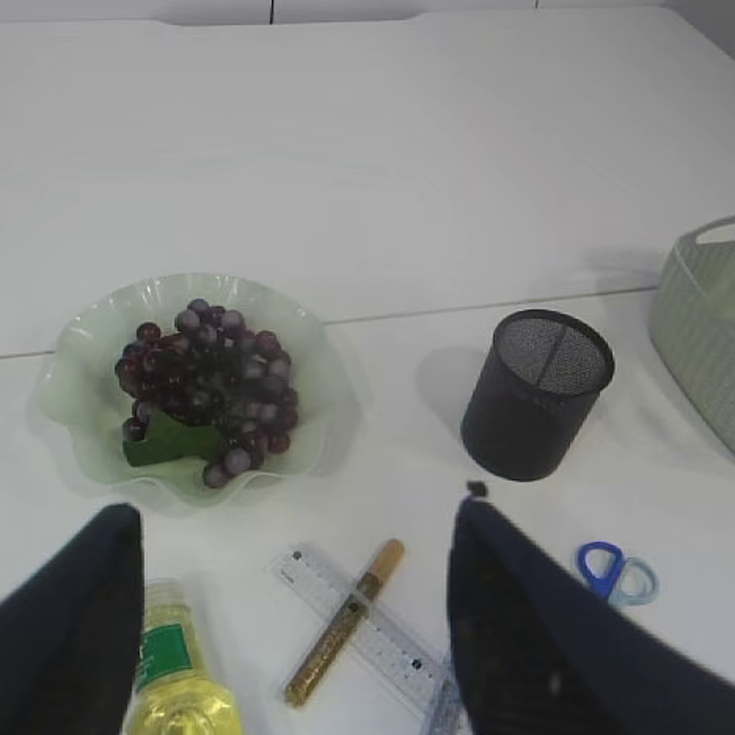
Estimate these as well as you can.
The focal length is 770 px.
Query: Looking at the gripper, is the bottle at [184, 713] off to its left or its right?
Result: Left.
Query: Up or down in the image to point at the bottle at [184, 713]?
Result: Down.
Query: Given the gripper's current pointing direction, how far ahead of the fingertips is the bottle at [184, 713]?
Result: 21.3 cm.
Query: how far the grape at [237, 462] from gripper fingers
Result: 41.8 cm.
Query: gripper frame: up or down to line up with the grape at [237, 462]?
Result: Down.
